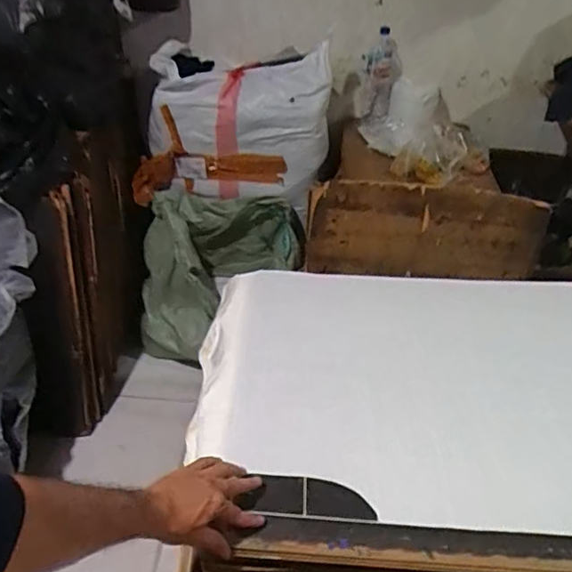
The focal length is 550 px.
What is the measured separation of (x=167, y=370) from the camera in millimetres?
1922

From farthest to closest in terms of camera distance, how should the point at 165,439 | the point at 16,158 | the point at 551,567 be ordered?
1. the point at 165,439
2. the point at 16,158
3. the point at 551,567

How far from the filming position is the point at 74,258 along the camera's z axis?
5.120ft

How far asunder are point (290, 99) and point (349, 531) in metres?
1.332

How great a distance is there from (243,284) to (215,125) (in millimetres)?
857

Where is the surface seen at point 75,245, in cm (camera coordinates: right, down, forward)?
(-59.1, -11.2, 155.0)

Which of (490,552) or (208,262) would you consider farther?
(208,262)

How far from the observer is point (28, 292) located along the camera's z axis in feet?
4.522

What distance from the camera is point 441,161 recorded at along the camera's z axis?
65.90 inches

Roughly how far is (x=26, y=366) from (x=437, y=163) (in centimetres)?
128.8

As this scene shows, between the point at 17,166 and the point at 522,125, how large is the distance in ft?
5.590

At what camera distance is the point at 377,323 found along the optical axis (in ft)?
3.534

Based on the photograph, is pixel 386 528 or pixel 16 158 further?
pixel 16 158

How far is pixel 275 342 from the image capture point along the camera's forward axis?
3.291 feet

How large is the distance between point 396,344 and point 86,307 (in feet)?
3.377

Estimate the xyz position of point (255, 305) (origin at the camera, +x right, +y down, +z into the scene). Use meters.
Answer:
(-0.058, 0.038, 1.065)

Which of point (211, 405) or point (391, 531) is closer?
point (391, 531)

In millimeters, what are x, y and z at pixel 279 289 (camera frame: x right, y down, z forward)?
(-12, 7, 1090)

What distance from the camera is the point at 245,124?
1746 millimetres

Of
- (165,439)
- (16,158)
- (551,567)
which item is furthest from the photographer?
(165,439)

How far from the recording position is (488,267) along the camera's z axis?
1.494 m

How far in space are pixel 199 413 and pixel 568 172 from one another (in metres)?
1.863

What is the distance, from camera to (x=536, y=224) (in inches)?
56.58
